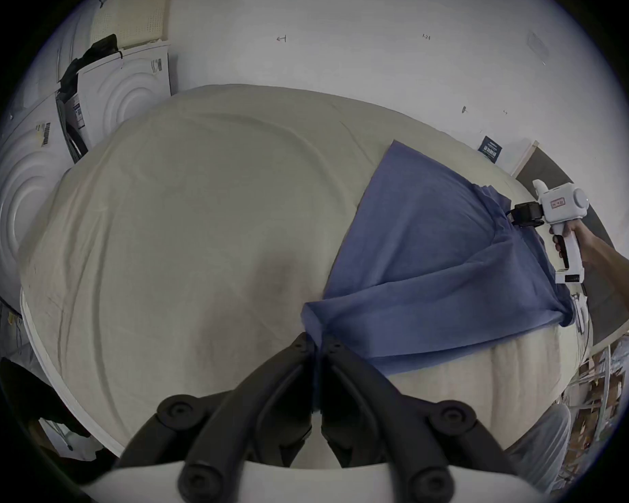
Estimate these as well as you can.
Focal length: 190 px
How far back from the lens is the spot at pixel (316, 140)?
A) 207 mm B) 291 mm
B
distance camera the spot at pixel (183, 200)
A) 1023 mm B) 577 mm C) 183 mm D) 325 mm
C
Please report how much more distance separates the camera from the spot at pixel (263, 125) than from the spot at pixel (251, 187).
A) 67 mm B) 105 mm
B
